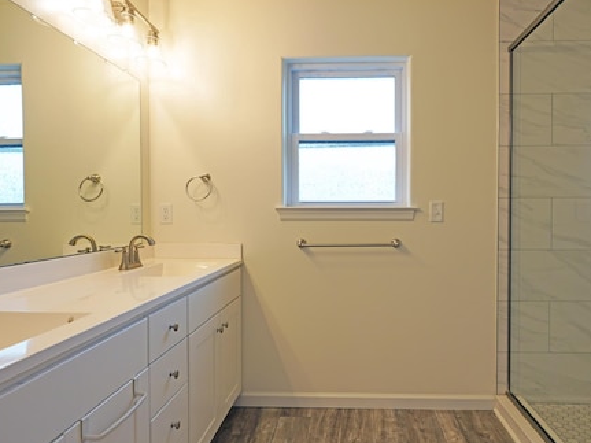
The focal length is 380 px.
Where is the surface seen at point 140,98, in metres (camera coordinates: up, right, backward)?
(0.67, -0.83, -2.19)

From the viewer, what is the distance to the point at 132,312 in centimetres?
113

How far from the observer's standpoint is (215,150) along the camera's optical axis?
7.27 ft

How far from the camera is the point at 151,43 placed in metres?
2.09

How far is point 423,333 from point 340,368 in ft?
1.65

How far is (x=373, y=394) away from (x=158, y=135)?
6.23 feet

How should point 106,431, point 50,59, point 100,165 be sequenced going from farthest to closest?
point 100,165 > point 50,59 > point 106,431

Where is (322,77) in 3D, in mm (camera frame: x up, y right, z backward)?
(851, 172, -2246)

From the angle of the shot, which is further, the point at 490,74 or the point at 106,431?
the point at 490,74

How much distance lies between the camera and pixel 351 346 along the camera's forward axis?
7.06 ft

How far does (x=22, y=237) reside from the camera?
1.47 m

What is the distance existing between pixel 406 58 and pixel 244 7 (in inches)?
37.2

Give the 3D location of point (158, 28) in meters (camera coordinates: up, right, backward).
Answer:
(1.09, -0.75, -2.23)

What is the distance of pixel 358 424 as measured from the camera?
198 centimetres

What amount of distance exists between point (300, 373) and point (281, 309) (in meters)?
0.38

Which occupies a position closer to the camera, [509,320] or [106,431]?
[106,431]

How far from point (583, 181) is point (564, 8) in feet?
2.81

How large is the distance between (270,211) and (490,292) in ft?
4.29

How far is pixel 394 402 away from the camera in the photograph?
6.93 feet

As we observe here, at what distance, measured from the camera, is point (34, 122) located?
4.96ft

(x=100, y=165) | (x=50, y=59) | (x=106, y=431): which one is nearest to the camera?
(x=106, y=431)

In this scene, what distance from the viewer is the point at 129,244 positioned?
6.41ft
